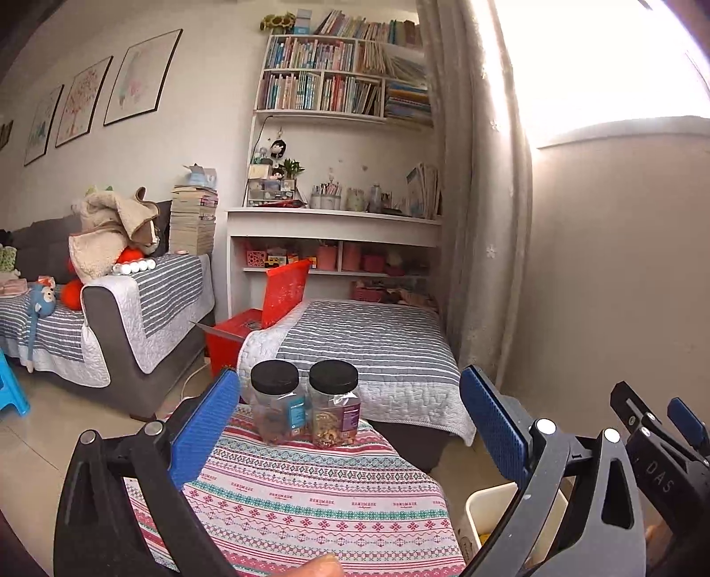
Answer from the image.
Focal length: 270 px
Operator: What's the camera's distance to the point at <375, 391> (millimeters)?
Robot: 587 millimeters or so.
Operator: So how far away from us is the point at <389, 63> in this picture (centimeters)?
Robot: About 106.3 centimeters.
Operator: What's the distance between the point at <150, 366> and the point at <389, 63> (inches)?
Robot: Roughly 69.1 inches in a straight line.
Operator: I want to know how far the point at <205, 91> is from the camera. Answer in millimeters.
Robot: The depth is 1095 millimeters.
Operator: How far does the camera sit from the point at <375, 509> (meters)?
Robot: The camera is 0.353 meters from the point at <375, 509>.
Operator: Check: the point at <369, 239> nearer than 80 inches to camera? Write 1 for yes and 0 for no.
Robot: 1
